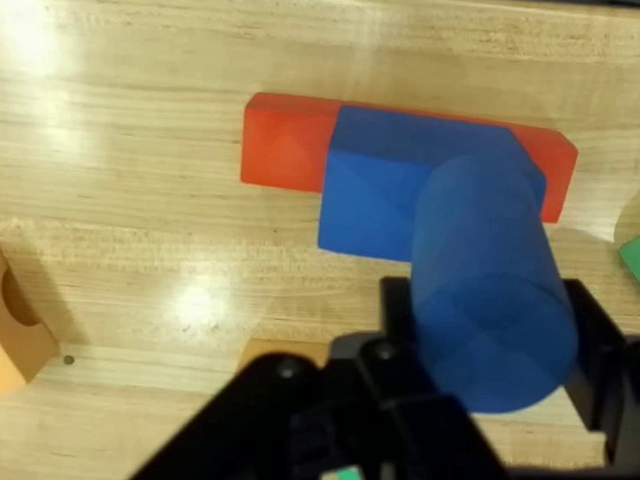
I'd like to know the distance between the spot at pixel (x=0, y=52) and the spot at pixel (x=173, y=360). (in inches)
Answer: 7.4 inches
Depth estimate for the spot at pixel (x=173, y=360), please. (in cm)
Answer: 38.5 centimeters
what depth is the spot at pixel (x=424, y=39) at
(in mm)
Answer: 298 millimeters
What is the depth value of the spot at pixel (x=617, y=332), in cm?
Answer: 13.1 centimeters
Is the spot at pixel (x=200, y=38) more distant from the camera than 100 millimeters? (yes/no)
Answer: yes
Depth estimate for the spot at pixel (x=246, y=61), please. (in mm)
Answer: 313 millimeters
